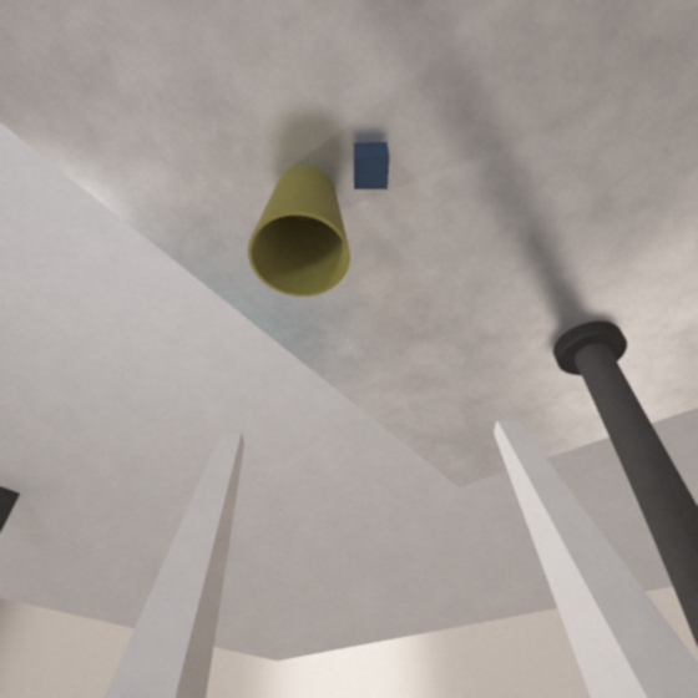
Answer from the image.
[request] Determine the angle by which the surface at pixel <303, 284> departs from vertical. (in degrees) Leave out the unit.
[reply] 7
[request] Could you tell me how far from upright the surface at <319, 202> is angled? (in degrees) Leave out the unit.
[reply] 7
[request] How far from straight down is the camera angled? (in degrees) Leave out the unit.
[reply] 46
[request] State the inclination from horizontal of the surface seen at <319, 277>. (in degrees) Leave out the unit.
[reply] 83
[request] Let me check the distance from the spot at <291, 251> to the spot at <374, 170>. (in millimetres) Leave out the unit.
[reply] 110
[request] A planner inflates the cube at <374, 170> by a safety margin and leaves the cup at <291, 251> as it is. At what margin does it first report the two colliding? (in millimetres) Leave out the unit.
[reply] 18
